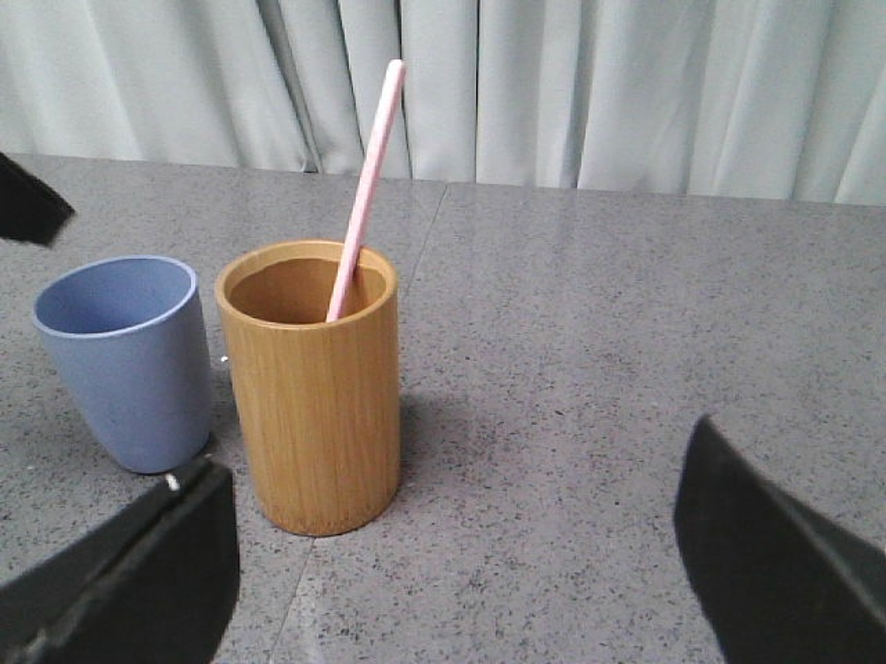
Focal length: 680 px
Operator: How broad is the bamboo cylinder in meters?
Robot: about 0.077 meters
Operator: How long is the blue cup at its longest point in meters?
Robot: about 0.120 meters
Operator: What is the depth value of the bamboo cylinder in meters?
Robot: about 0.301 meters
Operator: Looking at this photo, what's the depth of the blue cup in meters?
Robot: about 0.331 meters
Operator: Compute the depth of the pale pink chopstick in camera coordinates. I need it in meters.
Robot: about 0.325 meters
Operator: How long is the bamboo cylinder please in meters?
Robot: about 0.149 meters
